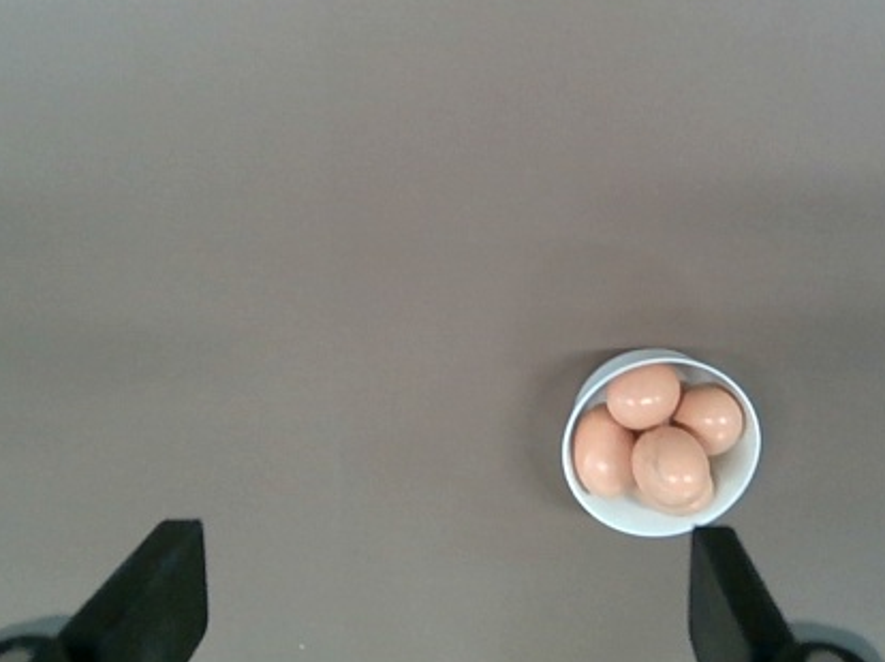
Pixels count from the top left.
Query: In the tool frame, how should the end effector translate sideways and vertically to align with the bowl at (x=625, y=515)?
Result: 3.3 in right; 5.7 in down
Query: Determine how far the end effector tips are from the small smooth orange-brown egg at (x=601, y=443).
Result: 13.2 in
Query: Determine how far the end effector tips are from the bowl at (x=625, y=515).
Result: 14.2 in
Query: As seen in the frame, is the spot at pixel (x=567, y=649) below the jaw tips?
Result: yes
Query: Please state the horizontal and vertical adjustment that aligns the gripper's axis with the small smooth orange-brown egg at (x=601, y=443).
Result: 2.7 in right; 3.8 in down
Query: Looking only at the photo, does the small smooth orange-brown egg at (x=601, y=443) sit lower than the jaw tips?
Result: no
